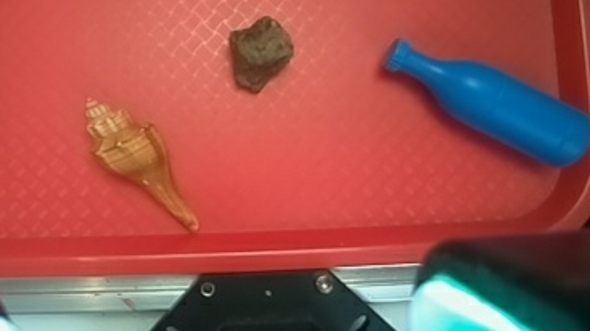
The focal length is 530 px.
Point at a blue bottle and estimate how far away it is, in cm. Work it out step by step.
Position in the image: (491, 105)
Edge pixels: (391, 52), (587, 150)
Size in the image = sqrt((587 - 391)**2 + (150 - 52)**2) = 219 px
Real size ~ 12.0 cm
Distance = focal length * real size / size in the image = 530 * 12.0 / 219 = 29.0 cm
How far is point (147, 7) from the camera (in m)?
0.292
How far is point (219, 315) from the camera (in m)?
0.270
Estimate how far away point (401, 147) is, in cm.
29.6
